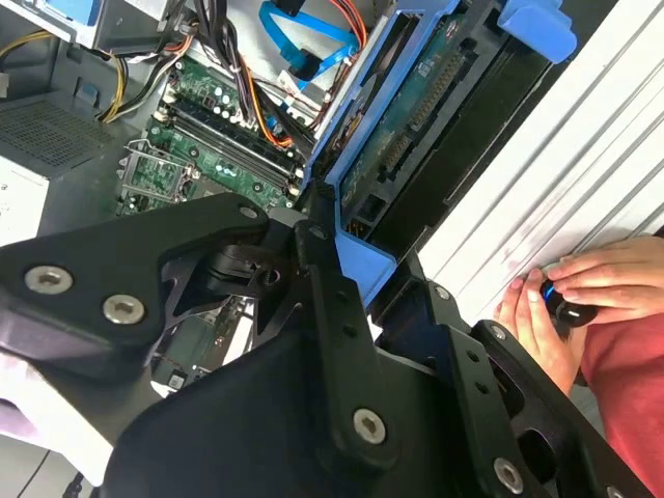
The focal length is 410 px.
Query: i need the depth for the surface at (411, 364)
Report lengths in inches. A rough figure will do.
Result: 4 inches
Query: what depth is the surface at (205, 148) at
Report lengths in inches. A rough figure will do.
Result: 17 inches
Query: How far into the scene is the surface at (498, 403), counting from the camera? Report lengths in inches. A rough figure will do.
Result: 3 inches
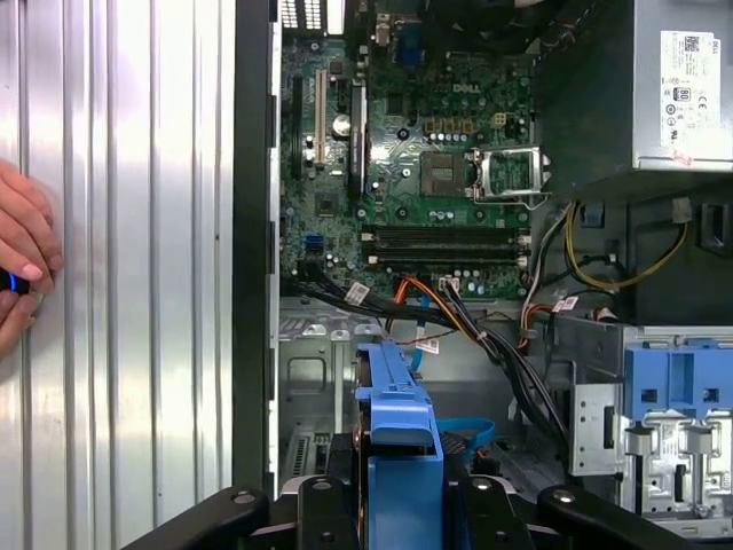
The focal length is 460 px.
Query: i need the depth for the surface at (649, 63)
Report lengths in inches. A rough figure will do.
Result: 12 inches
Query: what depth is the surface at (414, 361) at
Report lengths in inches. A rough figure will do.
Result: 15 inches
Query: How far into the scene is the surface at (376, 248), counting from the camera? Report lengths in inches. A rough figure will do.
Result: 17 inches
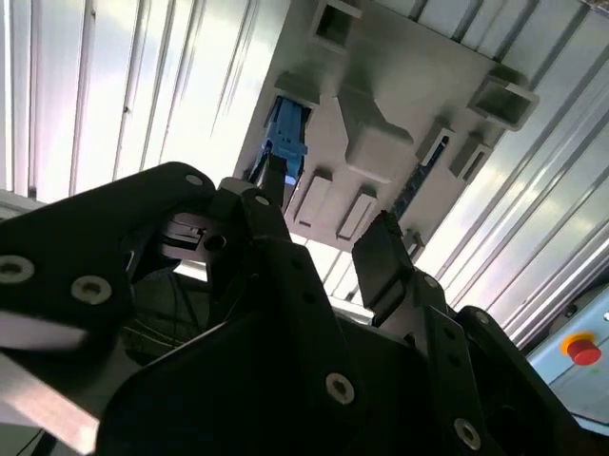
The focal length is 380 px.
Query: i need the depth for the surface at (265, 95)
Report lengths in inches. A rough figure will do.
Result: 13 inches
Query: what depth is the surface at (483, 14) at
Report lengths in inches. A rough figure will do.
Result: 12 inches
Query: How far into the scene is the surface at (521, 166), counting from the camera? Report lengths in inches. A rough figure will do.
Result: 14 inches
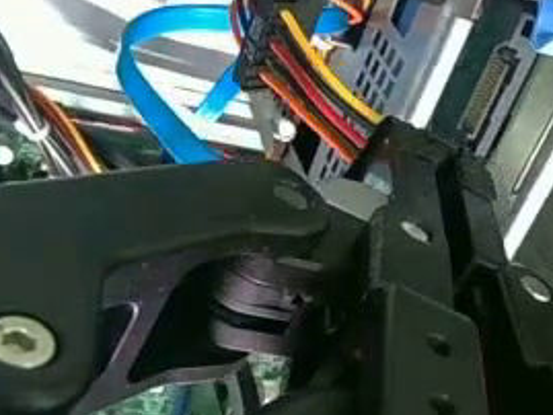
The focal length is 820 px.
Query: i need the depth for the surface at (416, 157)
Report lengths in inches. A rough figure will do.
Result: 6 inches
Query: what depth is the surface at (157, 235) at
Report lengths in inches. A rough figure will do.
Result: 4 inches
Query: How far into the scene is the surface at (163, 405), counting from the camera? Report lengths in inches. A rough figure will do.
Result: 17 inches
